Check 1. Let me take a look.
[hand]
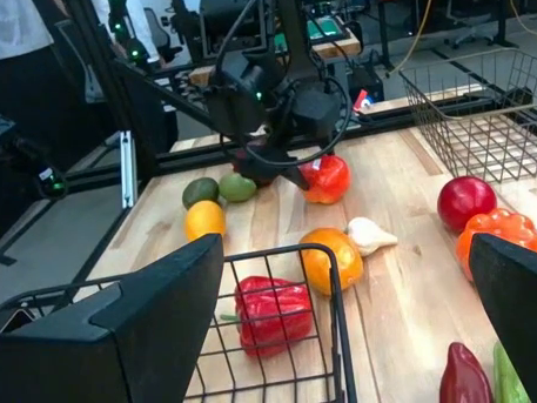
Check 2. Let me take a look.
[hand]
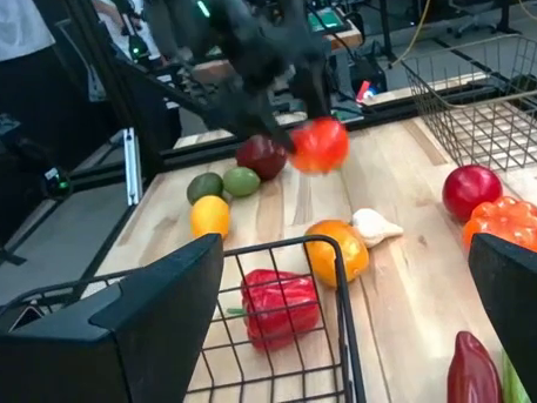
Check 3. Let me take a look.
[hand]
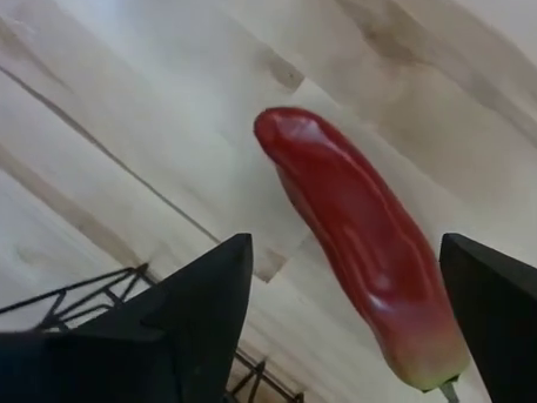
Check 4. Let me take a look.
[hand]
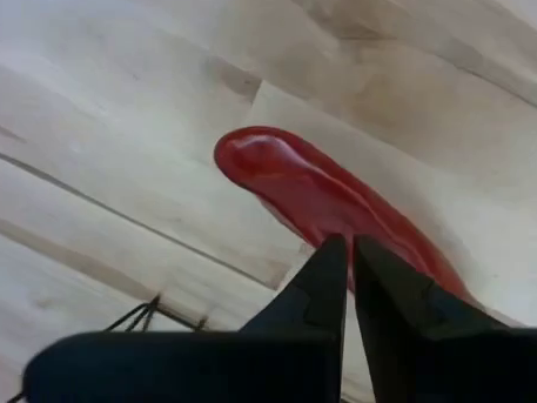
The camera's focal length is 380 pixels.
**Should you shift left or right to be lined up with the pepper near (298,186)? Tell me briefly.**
Left!

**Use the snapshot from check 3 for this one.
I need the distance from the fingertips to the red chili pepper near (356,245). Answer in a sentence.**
Distance is 2.8 centimeters.

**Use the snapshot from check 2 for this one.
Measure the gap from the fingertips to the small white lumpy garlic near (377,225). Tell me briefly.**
34.5 centimeters.

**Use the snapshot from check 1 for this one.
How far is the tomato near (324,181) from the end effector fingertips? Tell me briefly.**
44.1 centimeters from the fingertips.

